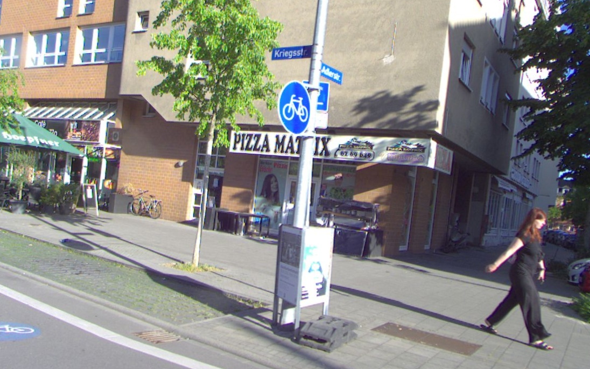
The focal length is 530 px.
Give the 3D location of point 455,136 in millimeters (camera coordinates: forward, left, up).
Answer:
(17121, -4975, 1432)

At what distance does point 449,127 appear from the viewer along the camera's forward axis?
53.8 feet

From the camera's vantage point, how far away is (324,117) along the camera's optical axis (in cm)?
810

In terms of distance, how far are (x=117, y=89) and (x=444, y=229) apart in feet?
49.8

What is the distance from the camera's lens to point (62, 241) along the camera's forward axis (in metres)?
12.4

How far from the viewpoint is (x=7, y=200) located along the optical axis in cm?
1783

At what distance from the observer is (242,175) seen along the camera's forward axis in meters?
19.9

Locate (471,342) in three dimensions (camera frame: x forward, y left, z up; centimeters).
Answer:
(700, -227, -198)

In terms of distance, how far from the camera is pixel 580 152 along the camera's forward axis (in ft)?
61.2

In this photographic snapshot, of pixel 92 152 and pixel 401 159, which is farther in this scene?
pixel 92 152

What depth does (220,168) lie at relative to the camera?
23.1 meters

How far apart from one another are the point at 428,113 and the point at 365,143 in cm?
202

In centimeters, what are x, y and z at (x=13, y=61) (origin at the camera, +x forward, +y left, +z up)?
(2719, 1484, 626)

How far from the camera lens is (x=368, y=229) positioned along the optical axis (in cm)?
1651

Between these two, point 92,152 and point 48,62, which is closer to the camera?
point 92,152

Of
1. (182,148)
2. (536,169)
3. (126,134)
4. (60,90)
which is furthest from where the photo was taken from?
(536,169)

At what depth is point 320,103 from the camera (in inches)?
305

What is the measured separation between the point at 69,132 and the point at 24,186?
22.2 feet

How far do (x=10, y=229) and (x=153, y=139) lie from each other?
31.0ft

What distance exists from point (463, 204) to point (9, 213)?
66.9 ft

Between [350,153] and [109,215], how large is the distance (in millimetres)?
10624

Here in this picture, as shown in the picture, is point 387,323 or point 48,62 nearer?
point 387,323

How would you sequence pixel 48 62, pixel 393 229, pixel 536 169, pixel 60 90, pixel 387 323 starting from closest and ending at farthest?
1. pixel 387 323
2. pixel 393 229
3. pixel 60 90
4. pixel 48 62
5. pixel 536 169
